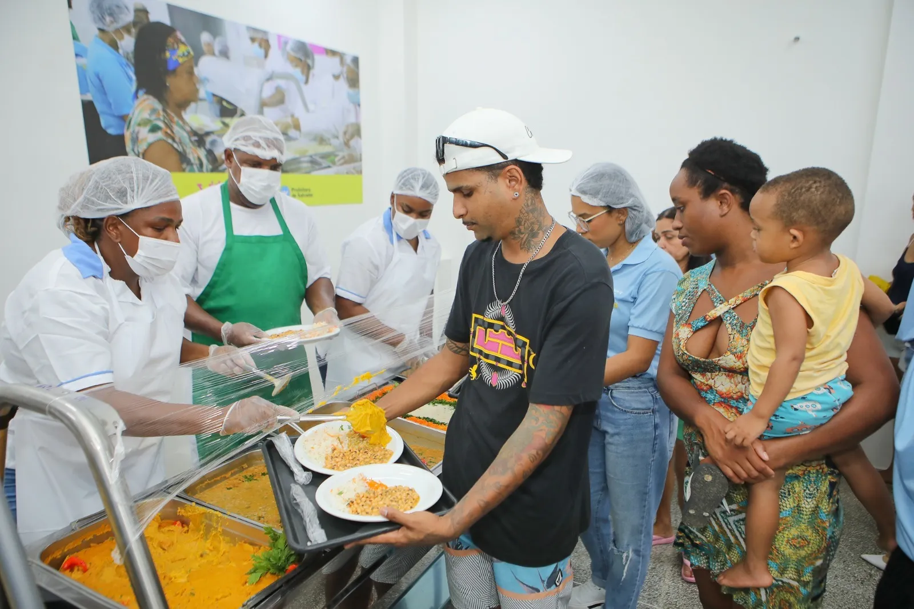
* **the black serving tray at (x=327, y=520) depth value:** 115 cm
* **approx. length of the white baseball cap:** 26 cm
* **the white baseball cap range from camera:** 115 cm
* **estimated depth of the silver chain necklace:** 122 cm
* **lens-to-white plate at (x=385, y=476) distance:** 130 cm
